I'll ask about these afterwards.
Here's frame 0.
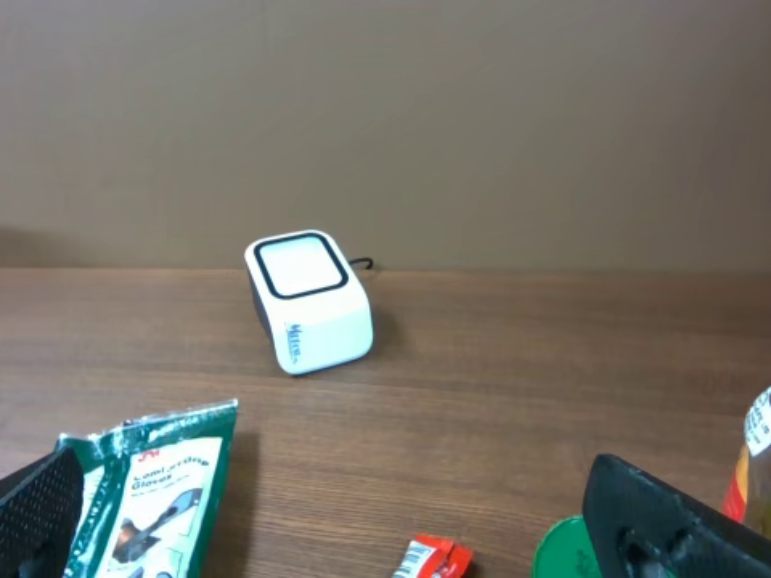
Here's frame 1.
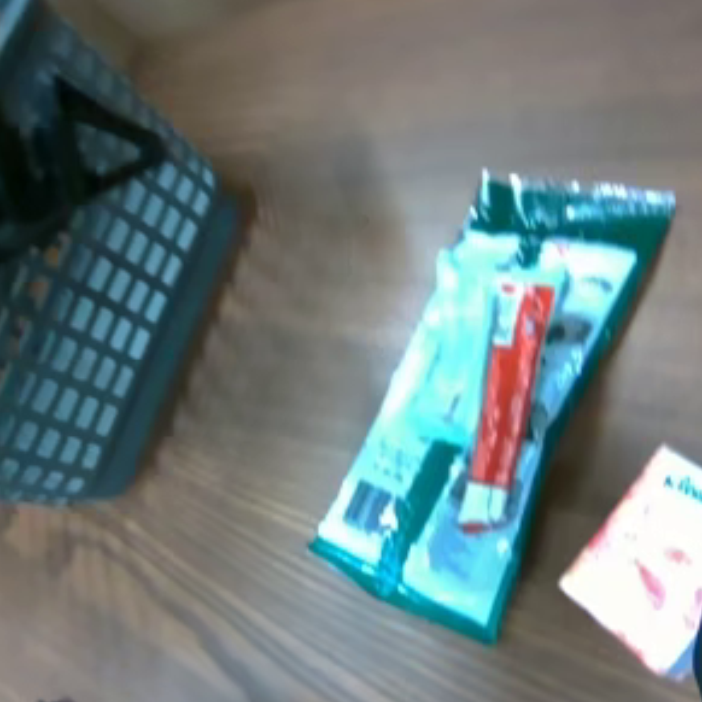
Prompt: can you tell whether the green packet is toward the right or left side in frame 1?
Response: right

